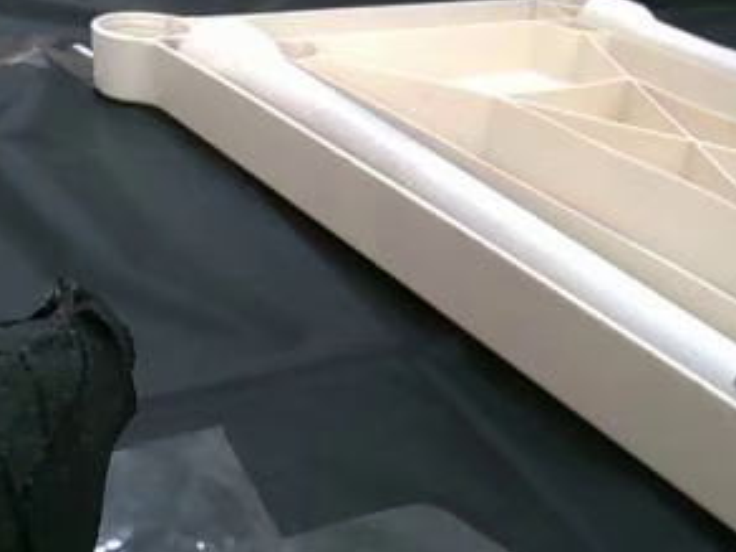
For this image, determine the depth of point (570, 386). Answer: 31.5 cm
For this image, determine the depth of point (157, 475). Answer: 28.1 cm
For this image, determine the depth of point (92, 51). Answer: 53.6 cm
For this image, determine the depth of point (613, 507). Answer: 28.4 cm
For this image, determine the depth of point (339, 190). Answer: 40.0 cm
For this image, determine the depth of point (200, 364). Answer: 32.9 cm
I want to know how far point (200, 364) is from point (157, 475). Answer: 5.4 cm
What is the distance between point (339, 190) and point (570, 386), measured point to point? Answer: 13.1 cm
